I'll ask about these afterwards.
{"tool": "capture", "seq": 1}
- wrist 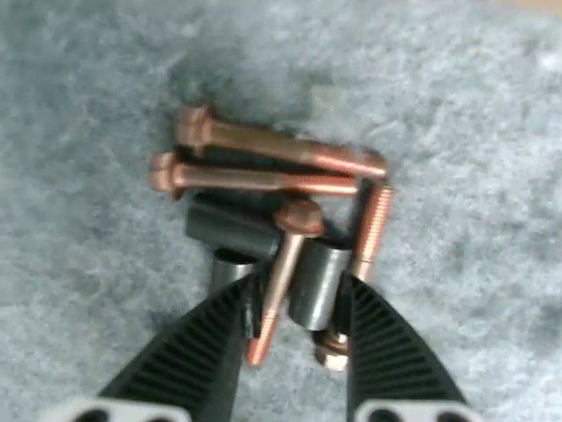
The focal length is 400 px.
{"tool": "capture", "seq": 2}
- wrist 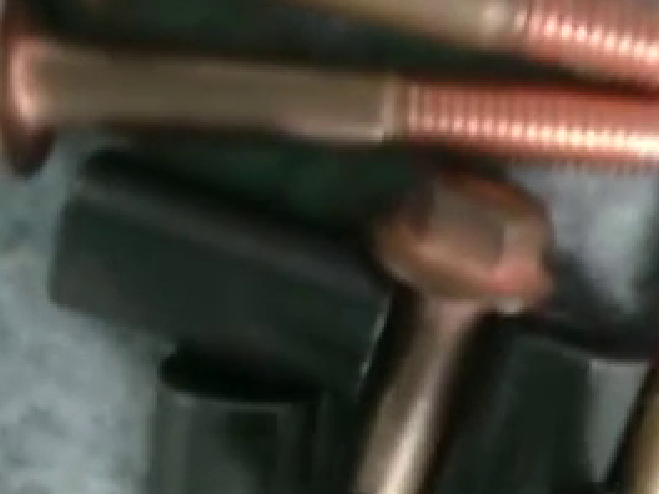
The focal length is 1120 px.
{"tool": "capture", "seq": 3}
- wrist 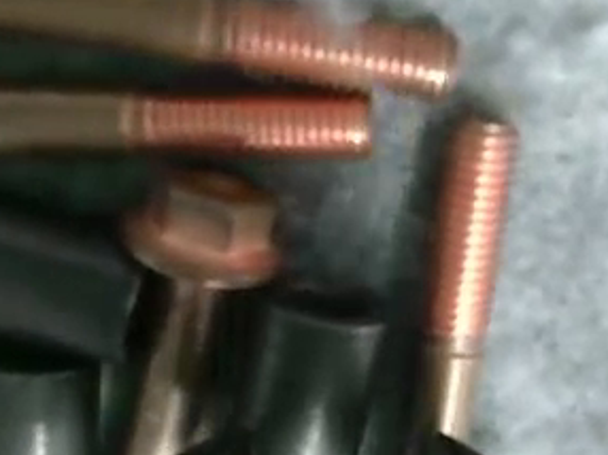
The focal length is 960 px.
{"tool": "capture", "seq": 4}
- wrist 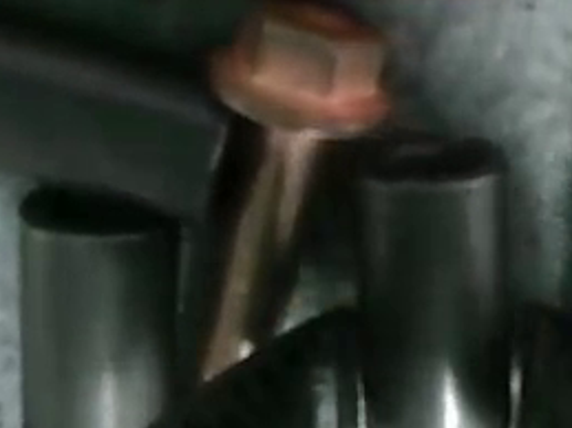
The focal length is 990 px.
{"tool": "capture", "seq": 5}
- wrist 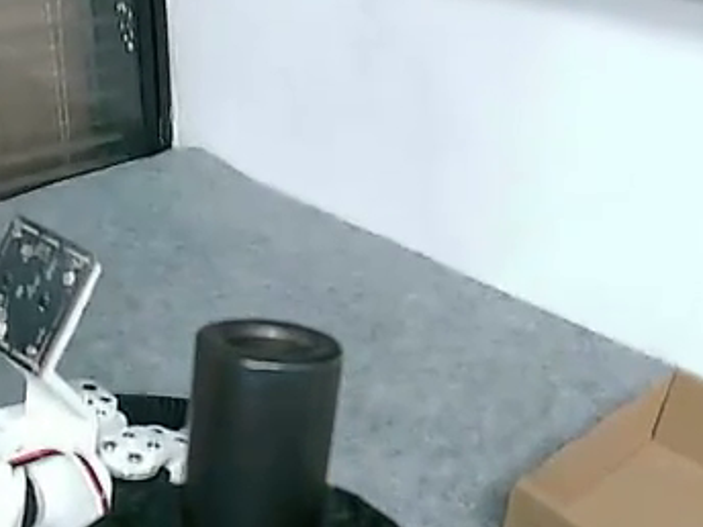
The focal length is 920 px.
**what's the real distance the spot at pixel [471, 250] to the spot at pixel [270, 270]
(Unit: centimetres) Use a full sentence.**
Measured in 3D, the distance from the spot at pixel [471, 250] to the spot at pixel [270, 270] is 14.9 centimeters.

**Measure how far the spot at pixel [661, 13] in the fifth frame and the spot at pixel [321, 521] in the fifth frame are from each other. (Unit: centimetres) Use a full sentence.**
The distance from the spot at pixel [661, 13] in the fifth frame to the spot at pixel [321, 521] in the fifth frame is 49.5 centimeters.

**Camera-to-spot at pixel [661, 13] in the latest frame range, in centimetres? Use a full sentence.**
The z-distance from the camera to the spot at pixel [661, 13] in the latest frame is 54.1 centimeters.

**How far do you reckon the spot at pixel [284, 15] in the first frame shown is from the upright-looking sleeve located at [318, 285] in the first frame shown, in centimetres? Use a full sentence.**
Between the spot at pixel [284, 15] in the first frame shown and the upright-looking sleeve located at [318, 285] in the first frame shown, the distance is 9.6 centimeters.

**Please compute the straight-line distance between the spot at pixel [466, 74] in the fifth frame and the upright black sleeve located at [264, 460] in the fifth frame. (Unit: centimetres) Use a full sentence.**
Taking depth into account, the spot at pixel [466, 74] in the fifth frame and the upright black sleeve located at [264, 460] in the fifth frame are 56.2 centimeters apart.

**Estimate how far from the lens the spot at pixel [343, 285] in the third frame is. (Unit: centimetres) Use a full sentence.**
Seen from the camera, the spot at pixel [343, 285] in the third frame lies at a depth of 12.7 centimeters.

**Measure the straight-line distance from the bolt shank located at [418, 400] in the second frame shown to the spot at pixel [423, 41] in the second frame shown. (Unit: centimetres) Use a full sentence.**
The estimated distance from the spot at pixel [423, 41] in the second frame shown to the bolt shank located at [418, 400] in the second frame shown is 3.7 centimeters.

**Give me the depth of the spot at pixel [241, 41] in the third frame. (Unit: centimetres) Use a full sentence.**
The spot at pixel [241, 41] in the third frame is at a depth of 11.1 centimeters.

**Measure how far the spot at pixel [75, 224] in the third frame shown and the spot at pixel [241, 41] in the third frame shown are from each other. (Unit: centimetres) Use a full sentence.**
The spot at pixel [75, 224] in the third frame shown and the spot at pixel [241, 41] in the third frame shown are 3.1 centimeters apart.

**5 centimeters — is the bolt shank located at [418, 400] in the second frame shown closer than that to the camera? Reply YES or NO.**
NO.

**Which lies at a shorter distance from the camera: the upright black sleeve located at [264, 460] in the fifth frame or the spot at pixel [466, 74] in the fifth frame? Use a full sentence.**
Looking at the upright black sleeve located at [264, 460] in the fifth frame and the spot at pixel [466, 74] in the fifth frame, the camera sits closer to the upright black sleeve located at [264, 460] in the fifth frame.

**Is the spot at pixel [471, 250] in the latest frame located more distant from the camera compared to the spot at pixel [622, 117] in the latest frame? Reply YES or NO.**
YES.

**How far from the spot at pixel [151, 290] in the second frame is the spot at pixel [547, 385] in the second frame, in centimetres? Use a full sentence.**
The spot at pixel [547, 385] in the second frame and the spot at pixel [151, 290] in the second frame are 4.2 centimeters apart.

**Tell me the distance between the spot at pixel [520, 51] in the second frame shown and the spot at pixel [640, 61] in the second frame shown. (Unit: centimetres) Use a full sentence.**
Measured point to point, the spot at pixel [520, 51] in the second frame shown and the spot at pixel [640, 61] in the second frame shown are 1.2 centimeters apart.

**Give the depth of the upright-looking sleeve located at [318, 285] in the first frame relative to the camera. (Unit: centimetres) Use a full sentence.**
The distance from the camera to the upright-looking sleeve located at [318, 285] in the first frame is 14.8 centimeters.

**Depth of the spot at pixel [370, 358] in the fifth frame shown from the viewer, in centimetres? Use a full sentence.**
The spot at pixel [370, 358] in the fifth frame shown lies at roughly 59.0 centimeters from the camera.

